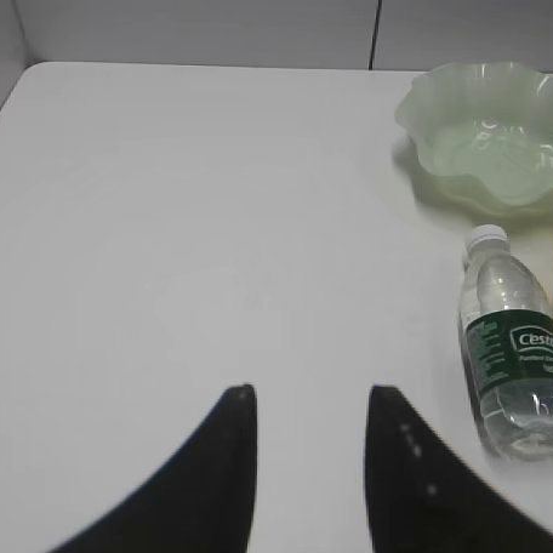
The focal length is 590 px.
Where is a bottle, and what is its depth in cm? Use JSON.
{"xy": [530, 399], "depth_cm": 35.3}
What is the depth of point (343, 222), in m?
0.52
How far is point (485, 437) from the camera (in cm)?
38.6
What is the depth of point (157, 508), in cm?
7.6
